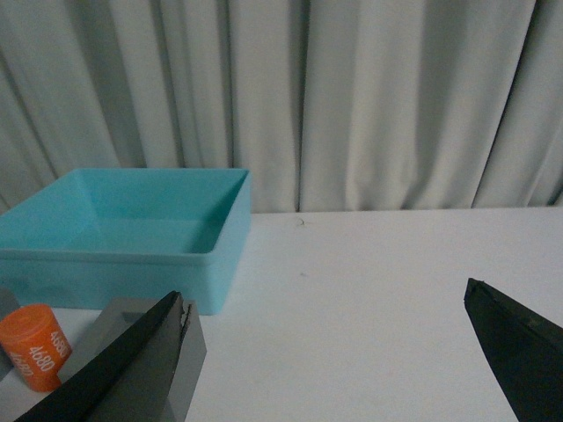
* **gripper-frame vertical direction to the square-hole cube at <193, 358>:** down
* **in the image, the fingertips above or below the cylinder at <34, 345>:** above
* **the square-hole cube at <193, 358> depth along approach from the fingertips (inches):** 6.3
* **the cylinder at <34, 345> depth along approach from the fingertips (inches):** 5.8
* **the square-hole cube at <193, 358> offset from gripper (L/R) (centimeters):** 9.9 to the left
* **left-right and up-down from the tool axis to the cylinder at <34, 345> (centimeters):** 24.4 to the left, 20.4 down
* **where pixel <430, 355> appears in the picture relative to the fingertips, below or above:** below
